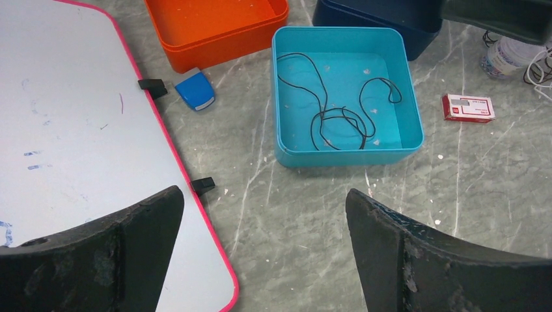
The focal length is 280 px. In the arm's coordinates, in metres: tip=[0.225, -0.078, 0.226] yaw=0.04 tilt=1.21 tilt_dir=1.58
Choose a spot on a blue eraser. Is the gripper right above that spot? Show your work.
Blue eraser: pixel (194, 89)
Going straight down, the gripper lands at: (255, 225)
Gap right in the image ~ -0.090 m
Gap up in the image ~ 0.177 m
Image right, in the arm's axes = (cos(yaw), sin(yaw)) = (cos(0.04), sin(0.04)) = (0.999, 0.040)
Image up, in the arm's axes = (-sin(yaw), cos(yaw)) = (-0.040, 0.999)
Move = gap right * image right + gap up * image up = -0.090 * (0.999, 0.040) + 0.177 * (-0.040, 0.999) = (-0.097, 0.173) m
New position = tip + move = (0.225, -0.078) + (-0.097, 0.173) = (0.128, 0.095) m
Distance to move = sqrt((-0.097)**2 + 0.173**2) = 0.198 m
Lined up (within 0.02 m)? 0.198 >= 0.02, so no
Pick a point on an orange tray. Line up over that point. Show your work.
Orange tray: pixel (196, 41)
Going straight down, the gripper lands at: (255, 225)
Gap right in the image ~ -0.085 m
Gap up in the image ~ 0.225 m
Image right, in the arm's axes = (cos(yaw), sin(yaw)) = (cos(0.04), sin(0.04)) = (0.999, 0.040)
Image up, in the arm's axes = (-sin(yaw), cos(yaw)) = (-0.040, 0.999)
Move = gap right * image right + gap up * image up = -0.085 * (0.999, 0.040) + 0.225 * (-0.040, 0.999) = (-0.094, 0.221) m
New position = tip + move = (0.225, -0.078) + (-0.094, 0.221) = (0.131, 0.143) m
Distance to move = sqrt((-0.094)**2 + 0.221**2) = 0.240 m
Lined up before the move (within 0.02 m)? 0.240 >= 0.02, so no
